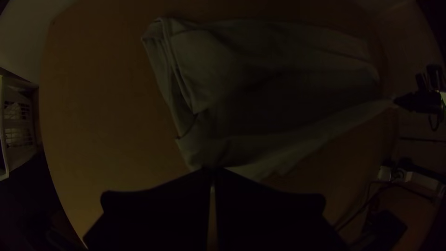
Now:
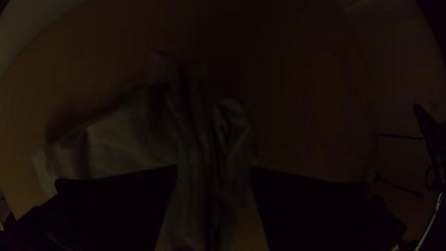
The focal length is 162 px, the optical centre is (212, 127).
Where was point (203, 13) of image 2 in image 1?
out of view
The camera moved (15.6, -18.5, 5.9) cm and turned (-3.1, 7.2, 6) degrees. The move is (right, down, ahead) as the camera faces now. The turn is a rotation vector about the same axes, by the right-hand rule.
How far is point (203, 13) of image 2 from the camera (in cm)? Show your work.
In image 1: out of view, so can't triangulate
Depth by eye ≈ 20.1 cm
